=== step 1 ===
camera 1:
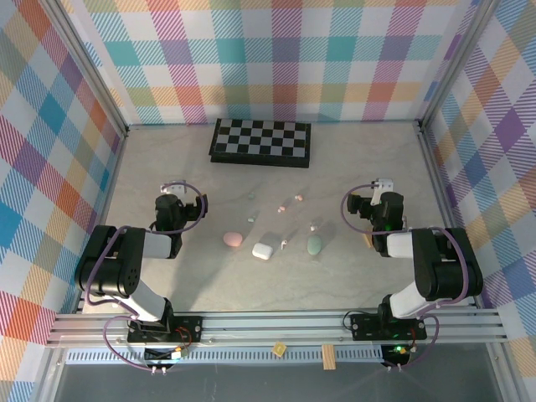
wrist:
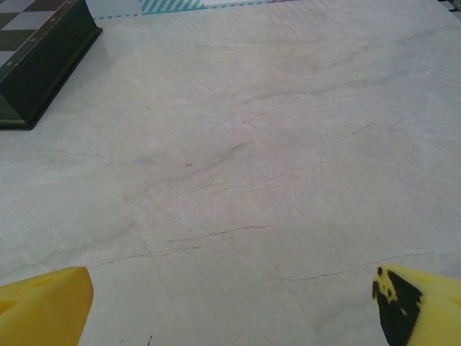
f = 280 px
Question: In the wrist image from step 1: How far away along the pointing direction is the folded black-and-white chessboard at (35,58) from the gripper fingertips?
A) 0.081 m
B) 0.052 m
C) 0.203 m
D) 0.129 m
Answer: C

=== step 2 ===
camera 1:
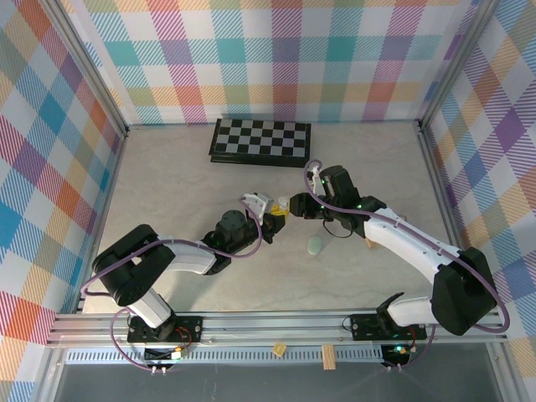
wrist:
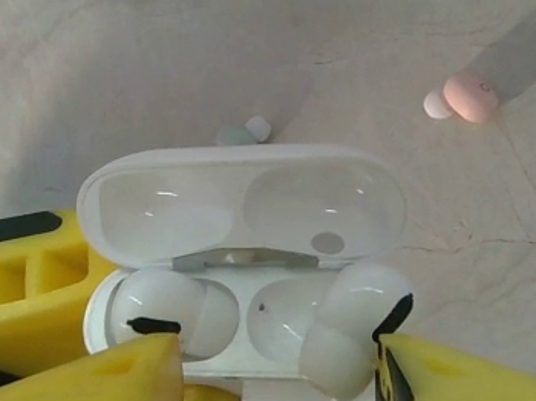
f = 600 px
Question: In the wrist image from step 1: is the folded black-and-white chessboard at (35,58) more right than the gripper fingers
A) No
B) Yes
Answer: A

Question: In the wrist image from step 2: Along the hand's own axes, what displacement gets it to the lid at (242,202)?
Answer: Left by 0.006 m, up by 0.016 m and forward by 0.022 m.

